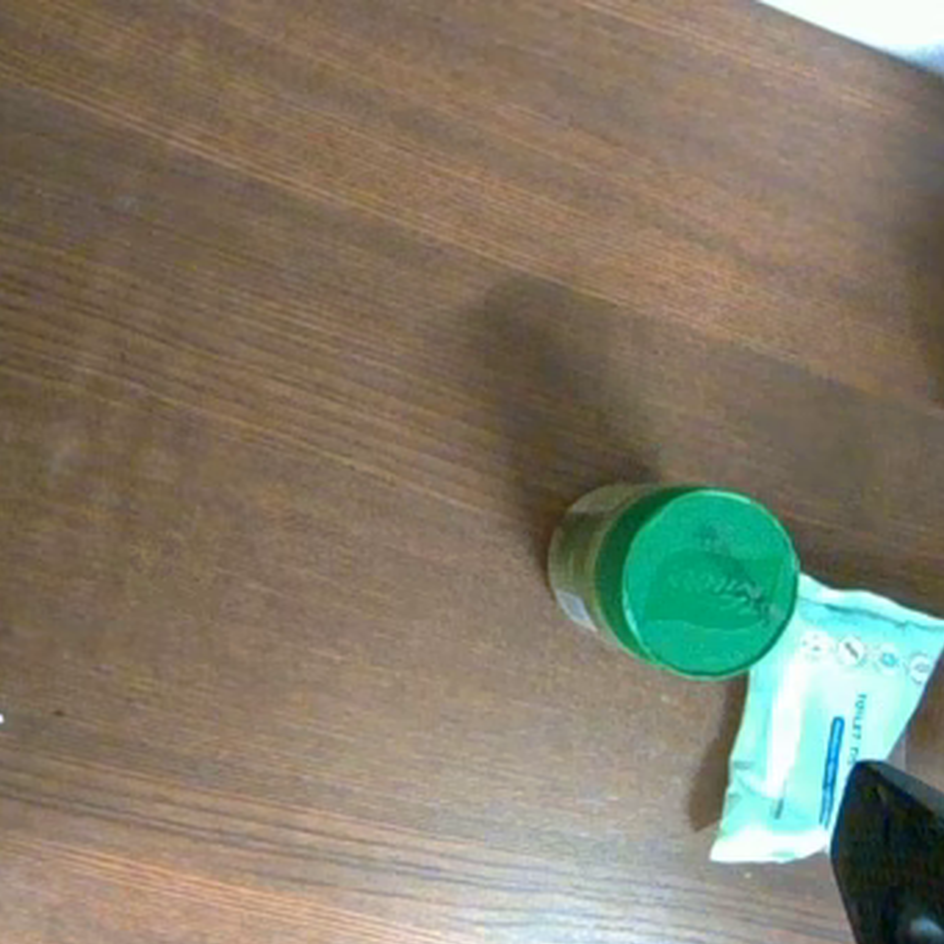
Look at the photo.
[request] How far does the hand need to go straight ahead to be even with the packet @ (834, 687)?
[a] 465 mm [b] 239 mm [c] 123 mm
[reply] b
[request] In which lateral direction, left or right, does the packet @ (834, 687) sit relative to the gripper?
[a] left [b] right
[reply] b
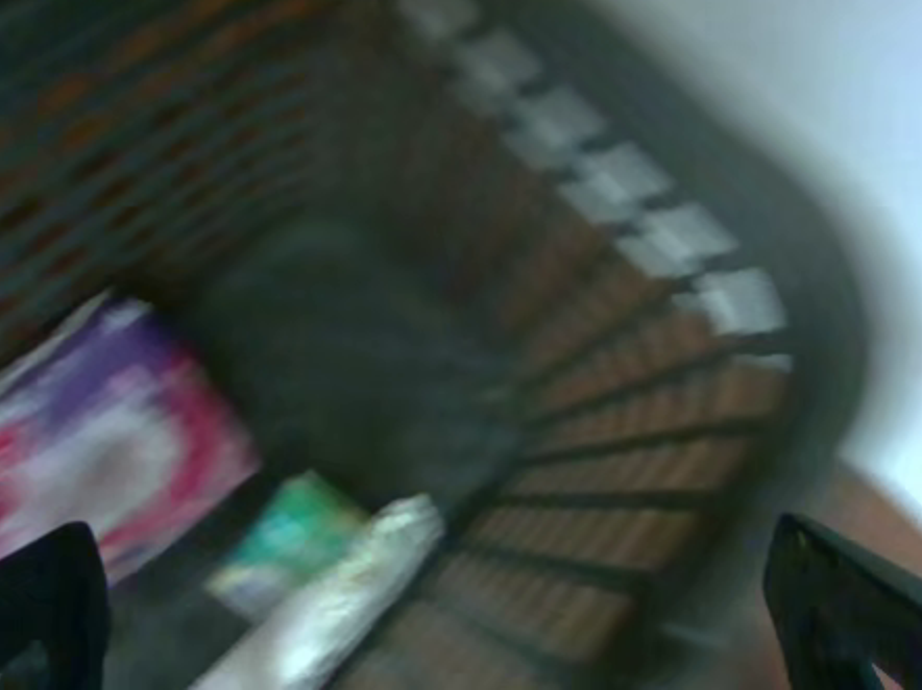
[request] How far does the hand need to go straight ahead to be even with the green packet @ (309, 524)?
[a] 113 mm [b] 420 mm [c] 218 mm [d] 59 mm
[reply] c
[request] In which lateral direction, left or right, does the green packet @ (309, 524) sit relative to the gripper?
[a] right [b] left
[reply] b
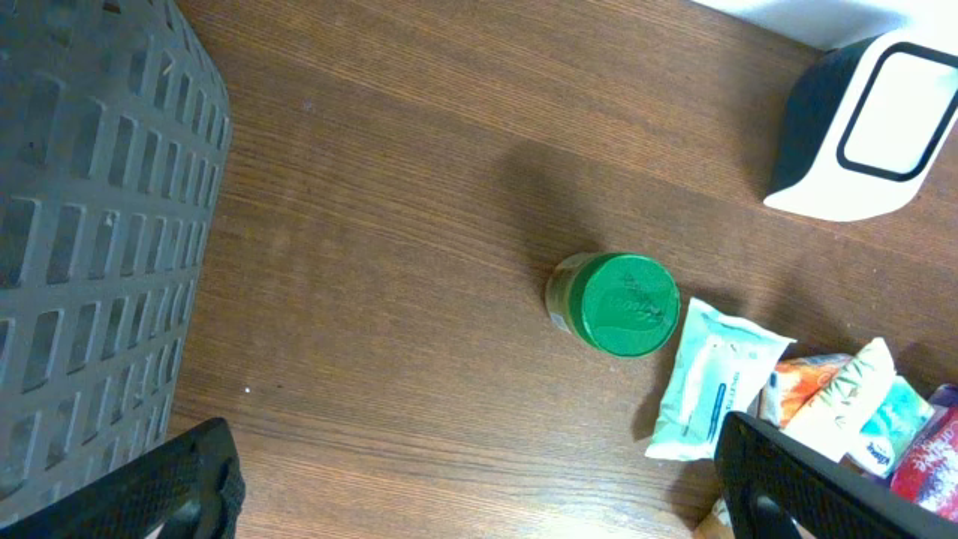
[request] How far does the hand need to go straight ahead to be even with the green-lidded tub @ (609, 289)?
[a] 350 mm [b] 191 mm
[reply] b
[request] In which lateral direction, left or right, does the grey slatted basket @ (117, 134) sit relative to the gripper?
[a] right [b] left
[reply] b
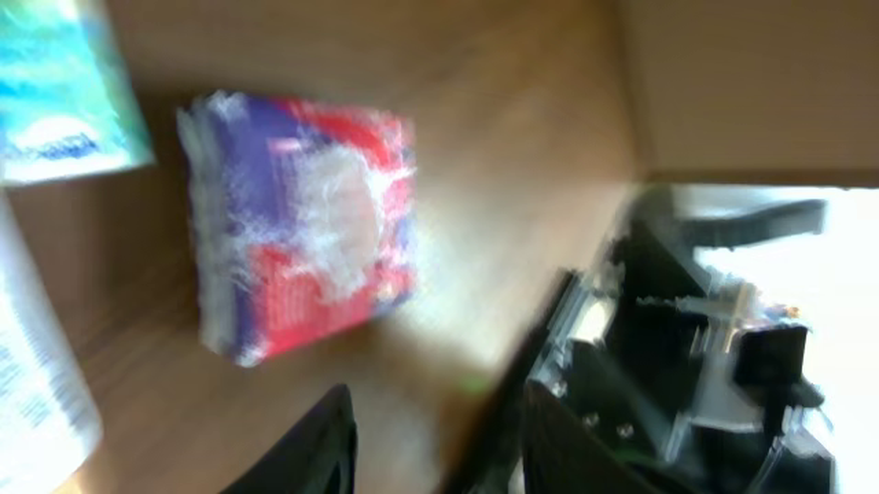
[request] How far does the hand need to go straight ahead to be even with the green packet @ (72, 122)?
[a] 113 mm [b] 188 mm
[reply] a
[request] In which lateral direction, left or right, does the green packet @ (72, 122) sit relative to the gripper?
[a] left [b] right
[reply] a
